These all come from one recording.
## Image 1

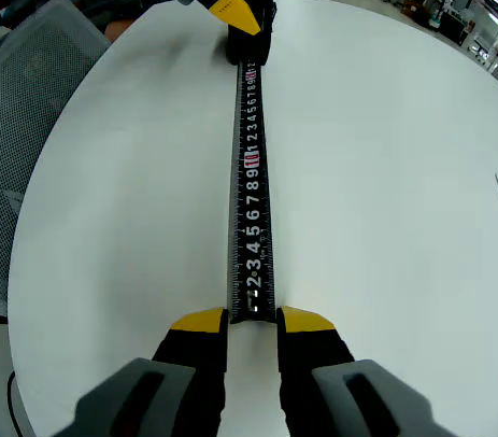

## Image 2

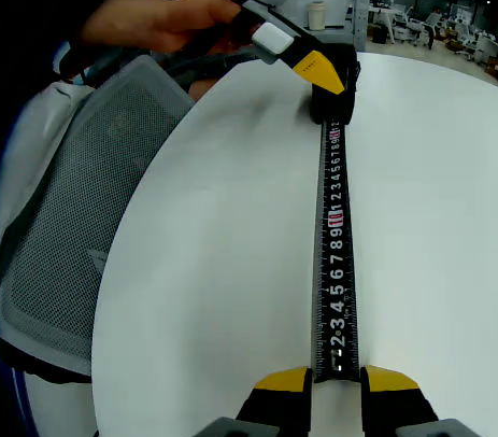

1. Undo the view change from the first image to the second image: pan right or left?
right
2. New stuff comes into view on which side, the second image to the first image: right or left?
right
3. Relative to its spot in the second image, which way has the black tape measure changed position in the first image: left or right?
left
